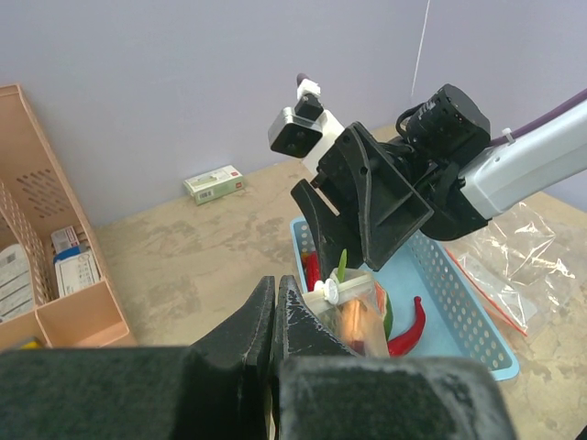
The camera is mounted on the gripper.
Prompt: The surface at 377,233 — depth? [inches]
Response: 10.6

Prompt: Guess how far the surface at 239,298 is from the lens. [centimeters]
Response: 55.2

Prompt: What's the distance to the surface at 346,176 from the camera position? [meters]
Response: 0.326

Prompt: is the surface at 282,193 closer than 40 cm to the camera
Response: nope

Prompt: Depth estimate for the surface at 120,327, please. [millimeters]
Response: 503

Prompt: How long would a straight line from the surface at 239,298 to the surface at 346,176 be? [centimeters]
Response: 30.7

